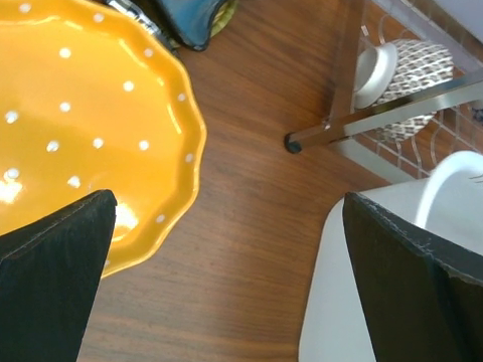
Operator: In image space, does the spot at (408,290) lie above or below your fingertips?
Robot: below
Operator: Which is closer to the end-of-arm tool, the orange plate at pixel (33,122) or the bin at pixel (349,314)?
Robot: the orange plate
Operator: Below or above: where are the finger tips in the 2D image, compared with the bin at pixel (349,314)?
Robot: above
